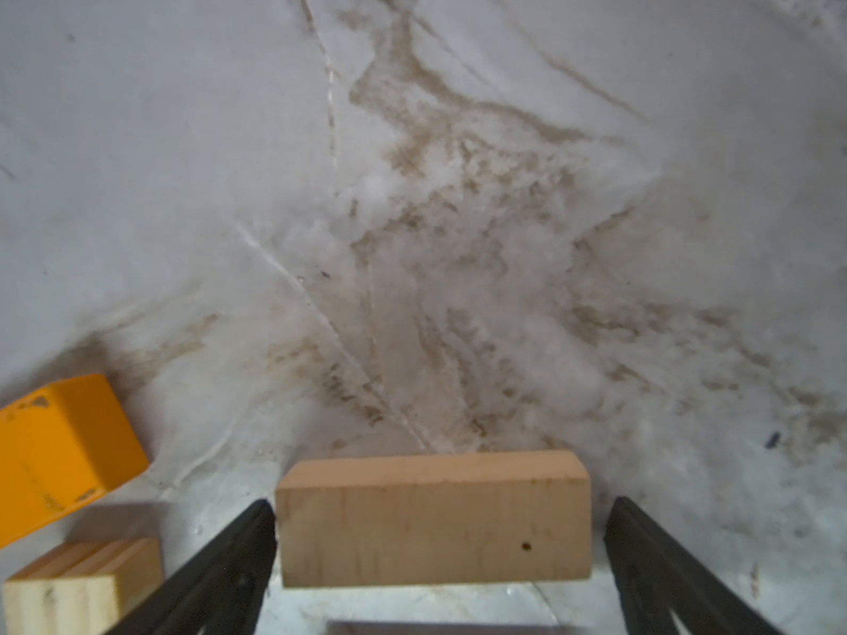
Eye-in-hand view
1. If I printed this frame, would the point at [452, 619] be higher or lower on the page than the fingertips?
Lower
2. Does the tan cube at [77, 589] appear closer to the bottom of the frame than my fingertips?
Yes
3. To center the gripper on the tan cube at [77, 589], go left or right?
Left
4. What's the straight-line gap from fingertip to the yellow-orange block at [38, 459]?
9.8 centimetres
